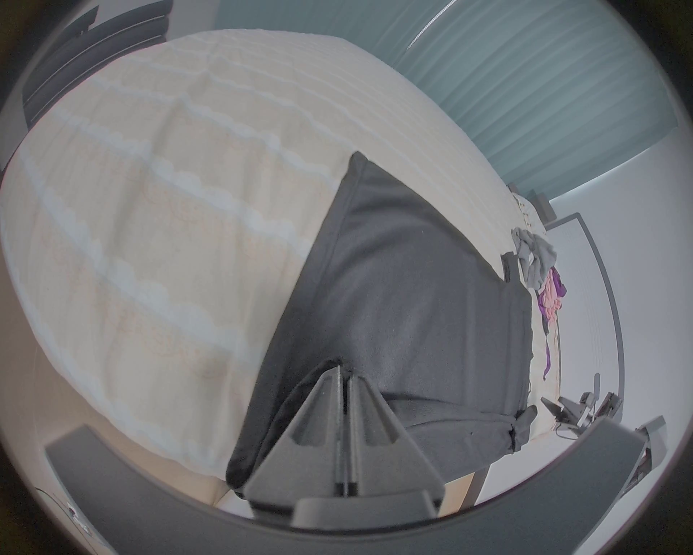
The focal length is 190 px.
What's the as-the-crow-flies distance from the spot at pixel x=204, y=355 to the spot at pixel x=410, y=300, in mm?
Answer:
approx. 163 mm
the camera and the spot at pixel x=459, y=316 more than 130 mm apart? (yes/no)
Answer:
yes
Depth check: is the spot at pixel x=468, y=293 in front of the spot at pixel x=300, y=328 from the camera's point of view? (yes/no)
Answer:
no
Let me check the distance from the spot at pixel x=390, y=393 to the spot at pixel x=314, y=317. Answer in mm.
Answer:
approx. 85 mm
